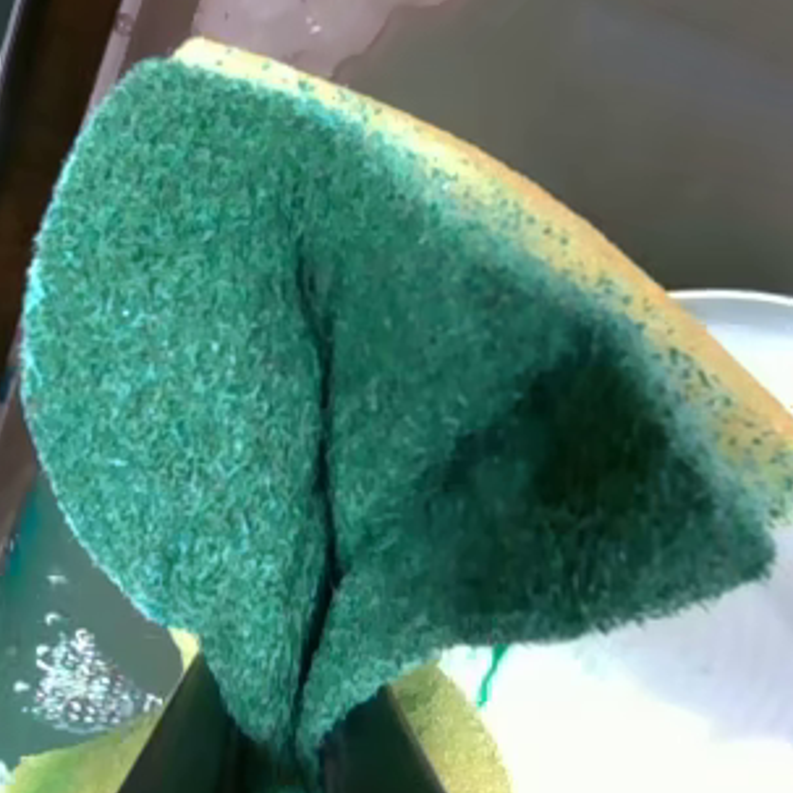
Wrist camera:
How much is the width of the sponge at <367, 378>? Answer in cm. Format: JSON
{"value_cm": 6.4}
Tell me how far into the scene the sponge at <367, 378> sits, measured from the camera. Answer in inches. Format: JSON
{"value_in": 3.1}
